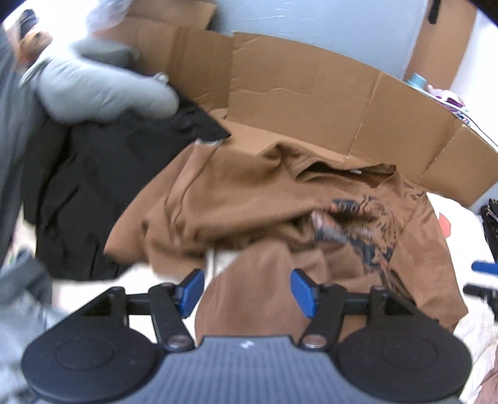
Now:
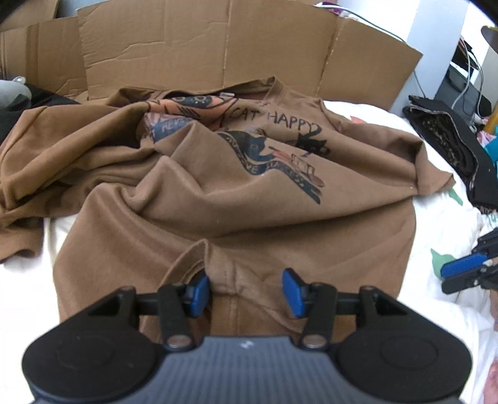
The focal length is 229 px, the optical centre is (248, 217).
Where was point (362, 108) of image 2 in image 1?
[448, 203]
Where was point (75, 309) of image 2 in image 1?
hidden
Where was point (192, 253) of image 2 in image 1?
hidden
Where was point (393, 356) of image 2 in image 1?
on the gripper
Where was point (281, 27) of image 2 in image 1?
[410, 116]
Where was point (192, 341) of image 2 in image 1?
on the gripper
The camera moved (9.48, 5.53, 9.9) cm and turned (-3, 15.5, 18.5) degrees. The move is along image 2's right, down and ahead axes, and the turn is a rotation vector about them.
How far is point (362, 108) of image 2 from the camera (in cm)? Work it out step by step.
Same point in image 1: (448, 203)
Lens distortion: too large to triangulate
Depth ≈ 46.2 cm
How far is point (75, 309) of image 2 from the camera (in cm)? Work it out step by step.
Same point in image 1: hidden, so can't triangulate
Depth ≈ 10.2 cm
